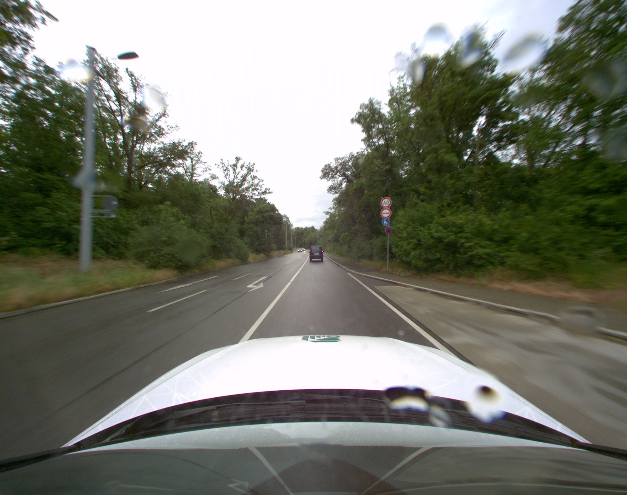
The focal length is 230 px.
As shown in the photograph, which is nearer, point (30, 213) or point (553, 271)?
point (553, 271)

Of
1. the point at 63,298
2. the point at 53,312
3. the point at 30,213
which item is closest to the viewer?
the point at 53,312

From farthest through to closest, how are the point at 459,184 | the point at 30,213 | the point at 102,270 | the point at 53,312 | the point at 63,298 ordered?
1. the point at 30,213
2. the point at 459,184
3. the point at 102,270
4. the point at 63,298
5. the point at 53,312

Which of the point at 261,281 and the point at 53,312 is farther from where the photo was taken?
the point at 261,281

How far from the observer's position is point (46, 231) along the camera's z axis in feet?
46.2

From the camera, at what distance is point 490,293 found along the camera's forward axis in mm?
7174

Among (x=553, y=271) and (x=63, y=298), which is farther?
(x=553, y=271)

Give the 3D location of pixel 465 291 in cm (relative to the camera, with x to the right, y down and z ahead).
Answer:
(469, 143, 746)

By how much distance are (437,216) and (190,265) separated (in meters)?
13.5

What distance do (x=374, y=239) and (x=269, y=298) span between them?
13840mm

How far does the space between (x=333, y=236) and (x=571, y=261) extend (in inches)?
1625

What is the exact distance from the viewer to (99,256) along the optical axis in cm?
1551

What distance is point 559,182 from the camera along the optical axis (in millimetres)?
9070

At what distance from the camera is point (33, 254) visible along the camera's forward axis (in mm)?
12821

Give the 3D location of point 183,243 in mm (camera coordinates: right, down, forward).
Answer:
(-7814, -177, 13658)

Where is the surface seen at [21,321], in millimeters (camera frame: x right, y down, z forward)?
(-7260, 1829, 5749)

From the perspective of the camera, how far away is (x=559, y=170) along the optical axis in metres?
9.02

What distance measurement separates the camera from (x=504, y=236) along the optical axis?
1021 cm

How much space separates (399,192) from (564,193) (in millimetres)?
7552

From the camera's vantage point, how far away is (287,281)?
11.0 metres

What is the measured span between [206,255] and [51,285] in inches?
328

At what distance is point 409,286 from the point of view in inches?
354

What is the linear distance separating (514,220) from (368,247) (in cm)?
1015
